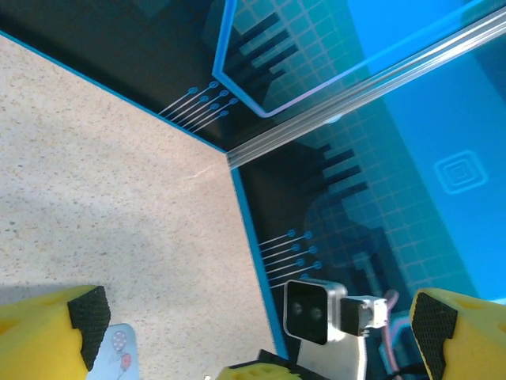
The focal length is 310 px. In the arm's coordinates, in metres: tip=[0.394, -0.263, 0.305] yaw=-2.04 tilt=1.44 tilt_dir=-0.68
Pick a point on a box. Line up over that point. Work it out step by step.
Box: pixel (119, 351)
Spot straight below the gripper: left of the picture
Offset right in the picture ≈ 0.108 m
Offset up in the picture ≈ 0.065 m
Picture right, in the arm's axes = (cos(yaw), sin(yaw)) = (cos(-2.04), sin(-2.04)) = (-0.452, -0.892)
Picture up, in the arm's axes = (-sin(yaw), cos(yaw)) = (0.892, -0.452)
Move = offset right · picture right + offset up · picture up = 0.108 · (-0.452, -0.892) + 0.065 · (0.892, -0.452) = (0.009, -0.126) m
Goal = tip + move = (0.394, -0.263) + (0.009, -0.126) = (0.403, -0.389) m
Length of the move = √(0.009² + (-0.126)²) = 0.126 m
Lined up before the move (within 0.02 m)? 0.126 ≥ 0.02, so no
